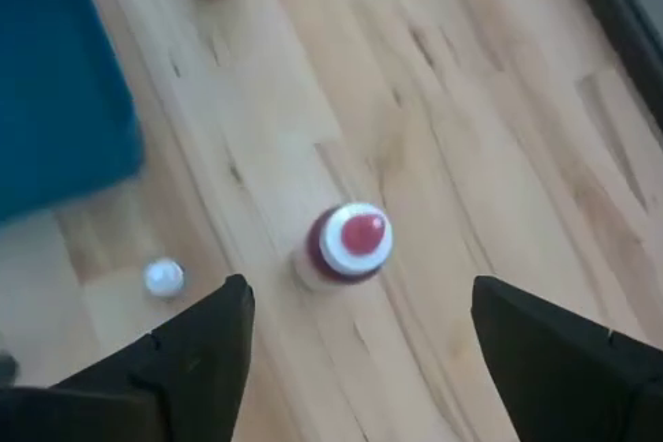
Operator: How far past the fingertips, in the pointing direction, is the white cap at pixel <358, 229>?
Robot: About 6.2 centimetres.
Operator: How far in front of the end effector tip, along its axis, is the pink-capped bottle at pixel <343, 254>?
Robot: Still 5.9 centimetres.
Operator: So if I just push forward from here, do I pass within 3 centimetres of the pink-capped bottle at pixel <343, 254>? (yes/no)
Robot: Yes.
